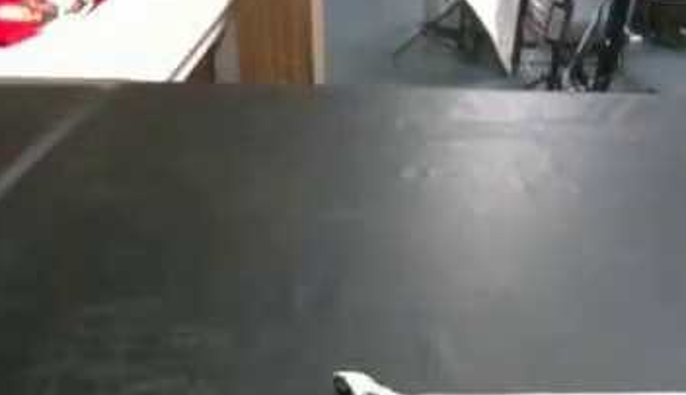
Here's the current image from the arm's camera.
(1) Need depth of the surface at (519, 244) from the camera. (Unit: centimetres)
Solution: approximately 34.0 centimetres
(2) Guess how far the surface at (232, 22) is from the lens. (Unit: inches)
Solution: approximately 43.1 inches
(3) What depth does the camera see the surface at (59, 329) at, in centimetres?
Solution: approximately 27.7 centimetres
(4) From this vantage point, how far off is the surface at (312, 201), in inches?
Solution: approximately 14.9 inches
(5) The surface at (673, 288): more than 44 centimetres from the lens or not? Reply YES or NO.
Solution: NO
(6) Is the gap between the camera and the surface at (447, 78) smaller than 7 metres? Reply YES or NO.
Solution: YES
